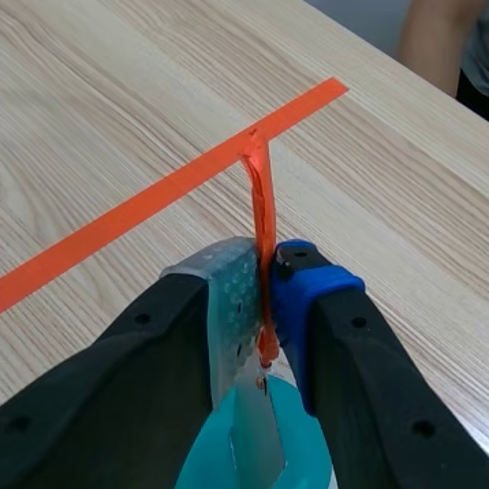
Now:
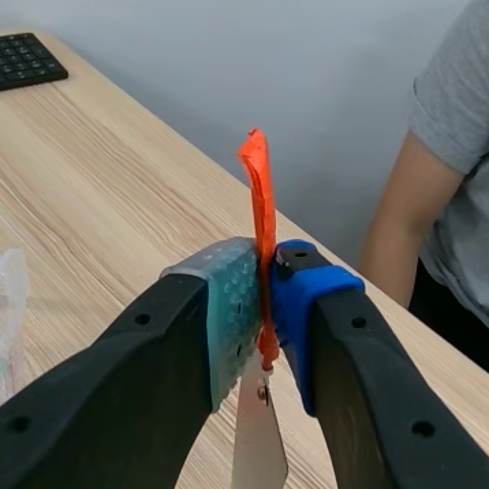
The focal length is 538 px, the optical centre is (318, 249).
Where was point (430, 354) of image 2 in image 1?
[487, 146]
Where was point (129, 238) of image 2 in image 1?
[106, 22]
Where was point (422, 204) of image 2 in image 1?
out of view
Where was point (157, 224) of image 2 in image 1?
[141, 7]
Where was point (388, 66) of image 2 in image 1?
out of view
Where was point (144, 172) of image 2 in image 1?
out of view
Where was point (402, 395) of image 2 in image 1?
on the gripper
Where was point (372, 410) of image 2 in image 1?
on the gripper
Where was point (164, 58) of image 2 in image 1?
out of view
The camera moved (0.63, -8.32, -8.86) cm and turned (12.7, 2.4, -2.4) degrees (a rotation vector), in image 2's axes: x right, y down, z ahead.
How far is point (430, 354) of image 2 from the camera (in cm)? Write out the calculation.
Same point in image 1: (487, 146)
Lens distortion: small
With the camera's turn undone = (487, 146) rotated by (-12.7, -2.4, 2.4) degrees = (462, 273)
Shift in y = 273 - 354 = -81 px
Pixels from centre = 273 - 249 = 24 px
Depth = (focal length * move down - pixels from centre * move ahead) / shift = (538 * (-8.32) - 24 * (-8.86)) / (-81) = (-4476.16 - (-212.64)) / (-81) = -4263.52 / (-81) = 52.6 cm
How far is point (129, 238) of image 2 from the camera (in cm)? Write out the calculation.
Same point in image 1: (106, 22)
Lens distortion: small
With the camera's turn undone = (106, 22) rotated by (-12.7, -2.4, 2.4) degrees = (101, 141)
Shift in y = 141 - 238 = -97 px
Pixels from centre = 141 - 249 = -108 px
Depth = (focal length * move down - pixels from centre * move ahead) / shift = (538 * (-8.32) - (-108) * (-8.86)) / (-97) = (-4476.16 - 956.88) / (-97) = -5433.04 / (-97) = 56.0 cm
